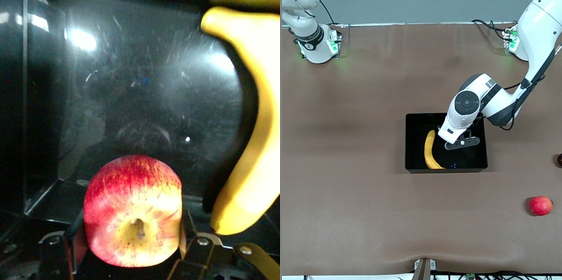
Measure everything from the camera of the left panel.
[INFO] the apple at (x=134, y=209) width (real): 6.1 cm
